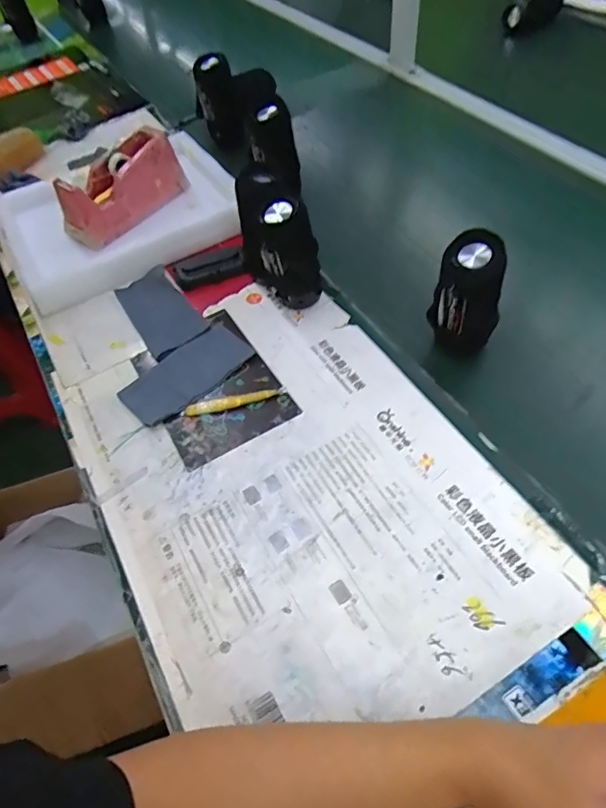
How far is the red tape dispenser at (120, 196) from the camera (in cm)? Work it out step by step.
Edge pixels: (63, 225), (177, 157)
True size ≈ 20.8 cm
Size in pixels = √((177 - 63)² + (225 - 157)²) = 133 px
Focal length ≈ 510 px
Distance = focal length · true size / size in pixels = 510 · 20.8 / 133 = 79.8 cm
